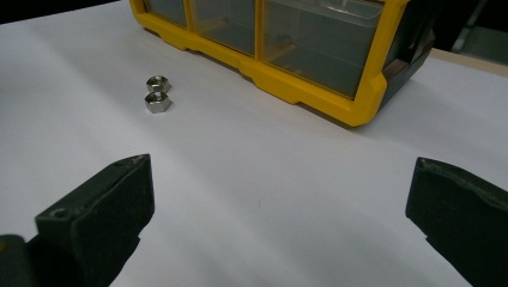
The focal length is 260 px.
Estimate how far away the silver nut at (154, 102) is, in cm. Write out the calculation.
Actual size ≈ 2.4 cm
Opposite edges: (145, 102), (170, 102)
Size in pixels = 170 − 145 = 25 px
Depth = focal length × actual size / size in pixels = 260 × 2.4 / 25 = 25.0 cm
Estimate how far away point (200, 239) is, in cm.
16.6
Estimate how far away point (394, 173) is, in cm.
20.4
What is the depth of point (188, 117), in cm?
25.6
